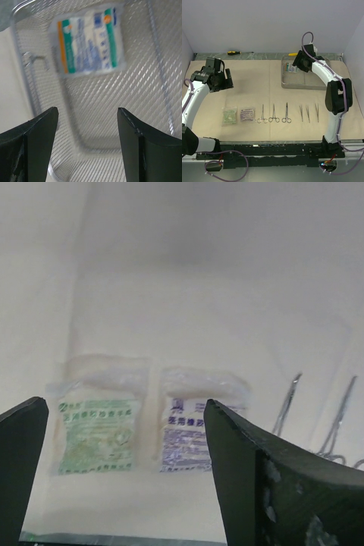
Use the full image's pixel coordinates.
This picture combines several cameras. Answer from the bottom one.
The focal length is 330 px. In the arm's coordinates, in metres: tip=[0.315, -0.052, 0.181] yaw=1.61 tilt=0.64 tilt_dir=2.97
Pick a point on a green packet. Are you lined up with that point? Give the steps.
Green packet: at (96, 429)
Where the gripper would land if it went straight down: (104, 339)
Error right in the image ≈ -0.010 m
Error up in the image ≈ -0.084 m
Image right, in the arm's axes = (cos(yaw), sin(yaw)) = (cos(1.61), sin(1.61)) = (-0.039, 0.999)
Image up, in the arm's axes = (-sin(yaw), cos(yaw)) = (-0.999, -0.039)
Move = error right · image right + error up · image up = -0.010 · (-0.039, 0.999) + (-0.084) · (-0.999, -0.039) = (0.084, -0.007) m
New position = tip + move = (0.315, -0.052) + (0.084, -0.007) = (0.399, -0.059) m
Length of the move = √(0.084² + (-0.007)²) = 0.084 m
Lined up (within 0.02 m)? 0.084 ≥ 0.02, so no
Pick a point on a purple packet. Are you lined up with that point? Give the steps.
Purple packet: at (193, 424)
Where the gripper would land if it went straight down: (104, 339)
Error right in the image ≈ 0.085 m
Error up in the image ≈ -0.082 m
Image right, in the arm's axes = (cos(yaw), sin(yaw)) = (cos(1.61), sin(1.61)) = (-0.039, 0.999)
Image up, in the arm's axes = (-sin(yaw), cos(yaw)) = (-0.999, -0.039)
Move = error right · image right + error up · image up = 0.085 · (-0.039, 0.999) + (-0.082) · (-0.999, -0.039) = (0.079, 0.088) m
New position = tip + move = (0.315, -0.052) + (0.079, 0.088) = (0.394, 0.036) m
Length of the move = √(0.079² + 0.088²) = 0.118 m
Lined up (within 0.02 m)? 0.118 ≥ 0.02, so no
